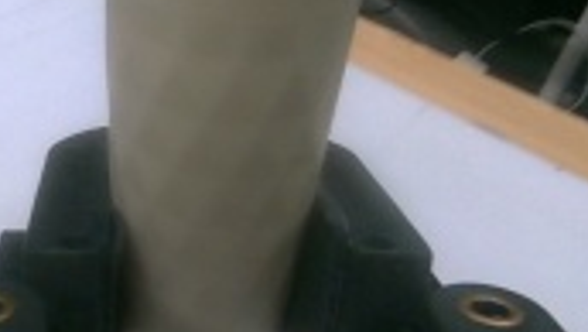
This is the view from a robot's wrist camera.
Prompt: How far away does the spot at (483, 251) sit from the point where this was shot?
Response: 38.5 centimetres

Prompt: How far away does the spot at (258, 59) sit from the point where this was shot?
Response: 6.8 centimetres

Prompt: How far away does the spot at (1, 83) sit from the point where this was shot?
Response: 40.3 centimetres

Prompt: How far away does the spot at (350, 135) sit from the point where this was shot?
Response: 43.6 centimetres

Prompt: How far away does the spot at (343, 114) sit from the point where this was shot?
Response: 45.1 centimetres

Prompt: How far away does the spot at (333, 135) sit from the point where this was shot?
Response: 43.3 centimetres

